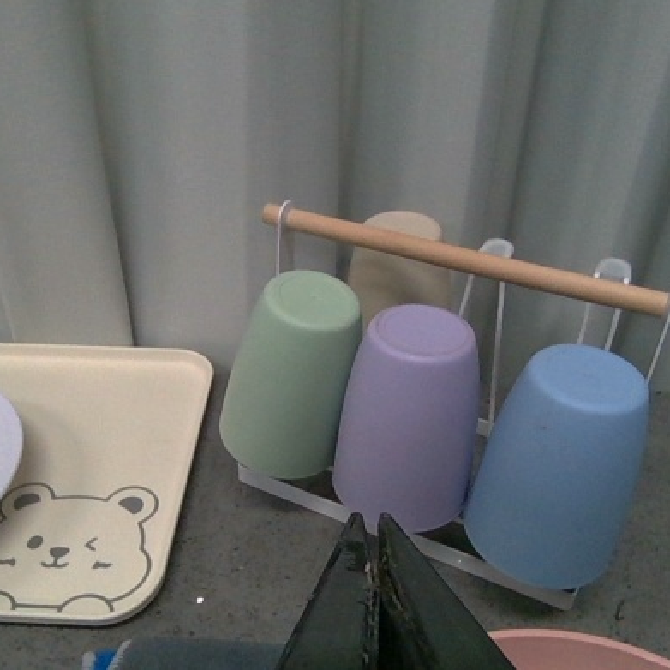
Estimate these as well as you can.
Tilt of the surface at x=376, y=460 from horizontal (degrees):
87°
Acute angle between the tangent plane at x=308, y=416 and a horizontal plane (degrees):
90°
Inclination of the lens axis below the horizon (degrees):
30°
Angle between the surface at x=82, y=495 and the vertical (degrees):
88°
